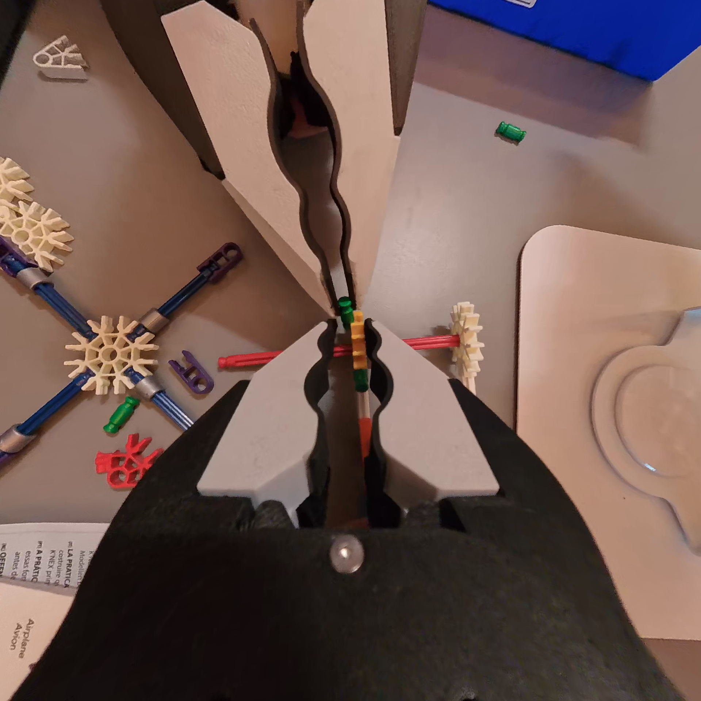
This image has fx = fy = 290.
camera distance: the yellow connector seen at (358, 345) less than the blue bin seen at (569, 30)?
yes
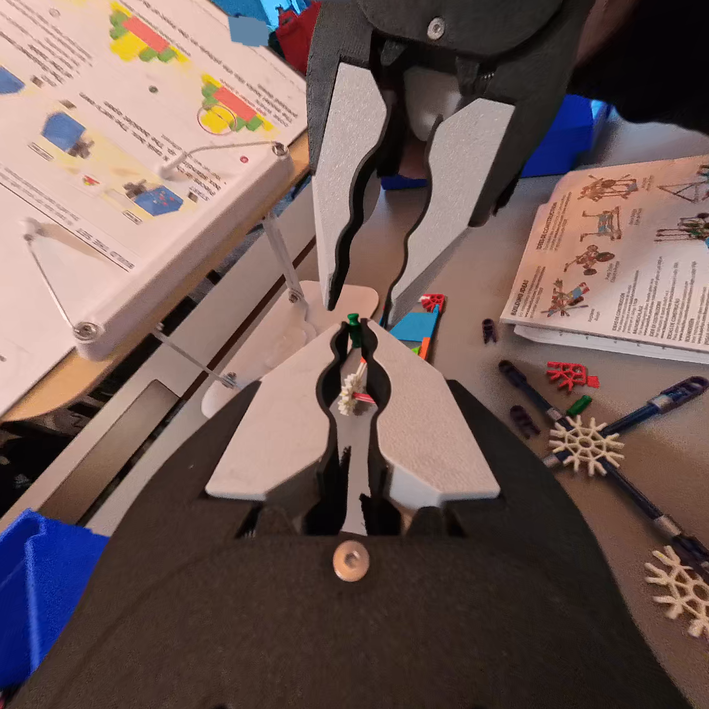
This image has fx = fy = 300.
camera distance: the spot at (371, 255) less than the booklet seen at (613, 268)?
no
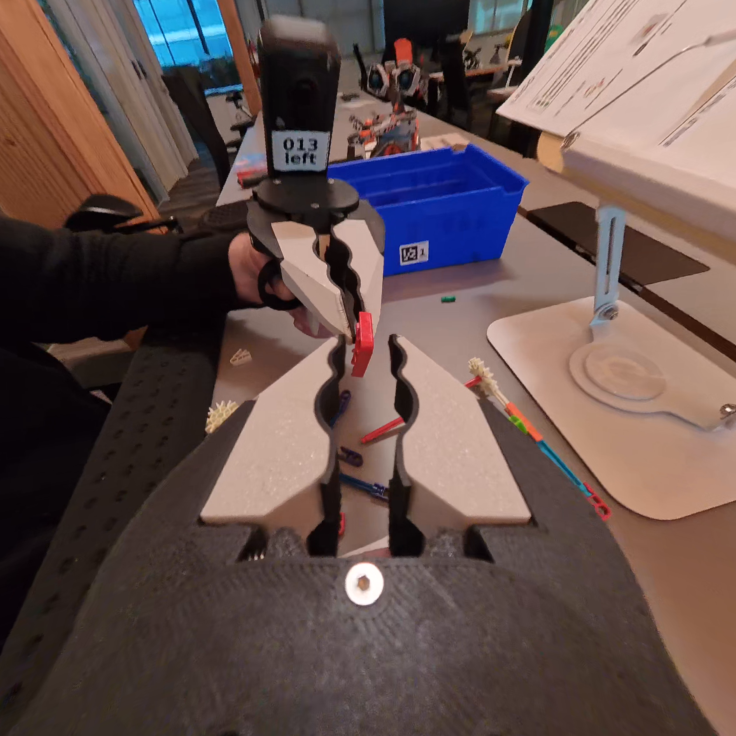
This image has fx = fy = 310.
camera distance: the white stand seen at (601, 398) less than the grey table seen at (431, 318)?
yes
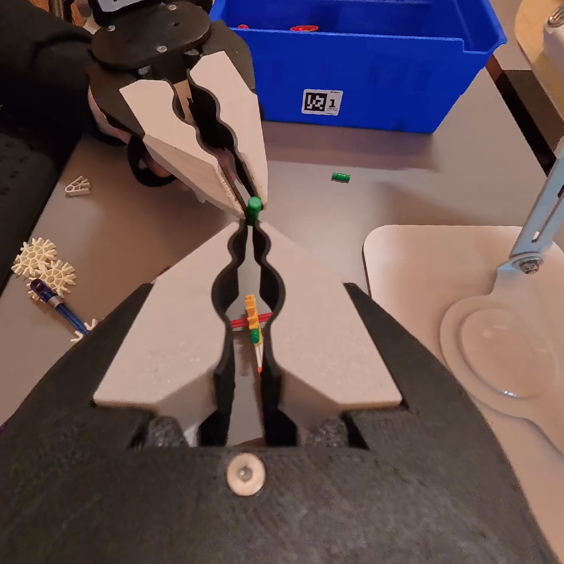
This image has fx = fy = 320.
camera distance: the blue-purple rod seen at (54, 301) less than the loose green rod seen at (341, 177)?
yes
